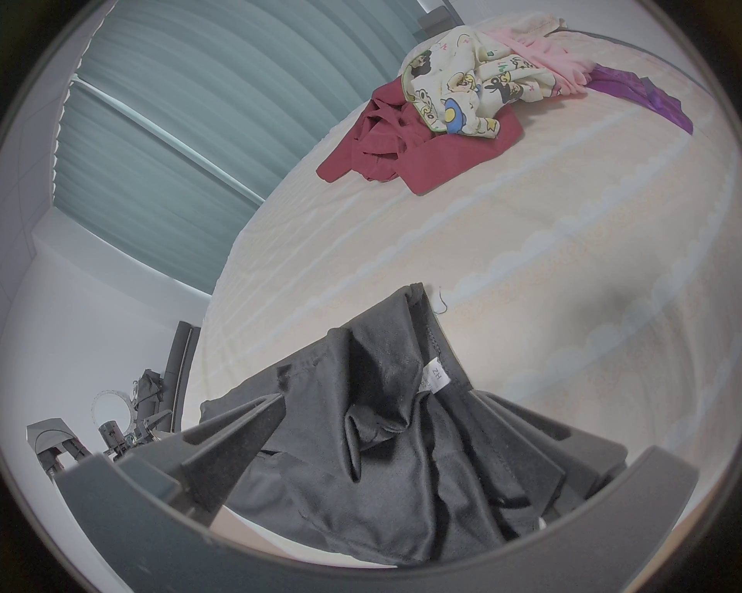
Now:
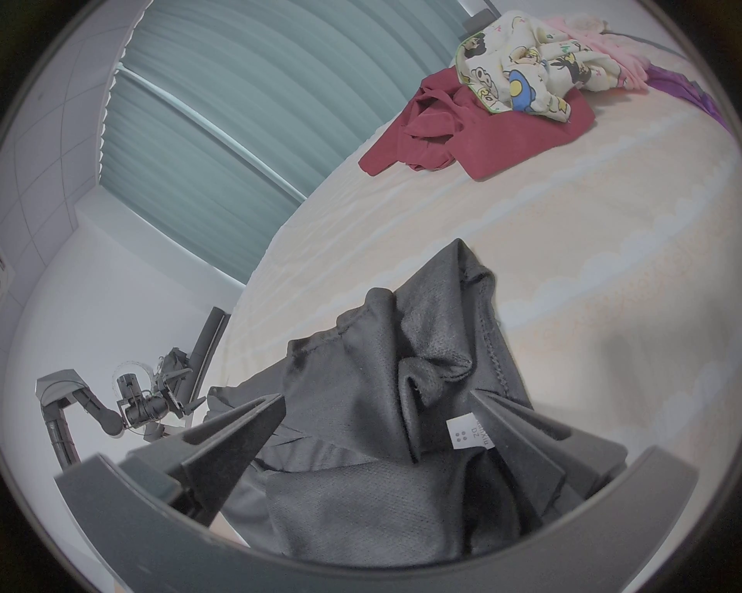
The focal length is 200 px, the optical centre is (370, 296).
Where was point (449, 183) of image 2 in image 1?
[396, 195]
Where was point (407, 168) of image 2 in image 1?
[361, 177]
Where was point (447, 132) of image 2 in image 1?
[393, 151]
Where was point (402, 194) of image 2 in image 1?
[357, 204]
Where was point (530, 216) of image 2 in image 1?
[455, 226]
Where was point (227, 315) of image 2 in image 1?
[196, 328]
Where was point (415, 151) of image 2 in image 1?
[367, 164]
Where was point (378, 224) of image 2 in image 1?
[339, 233]
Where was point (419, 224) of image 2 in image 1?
[373, 234]
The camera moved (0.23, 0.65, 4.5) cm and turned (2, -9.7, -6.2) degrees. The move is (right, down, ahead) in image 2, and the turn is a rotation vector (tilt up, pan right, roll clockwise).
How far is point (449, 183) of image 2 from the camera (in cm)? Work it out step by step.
In image 1: (396, 195)
Lens distortion: too large to triangulate
Depth ≈ 18.6 cm
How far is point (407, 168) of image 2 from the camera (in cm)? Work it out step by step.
In image 1: (361, 177)
Lens distortion: too large to triangulate
Depth ≈ 28.4 cm
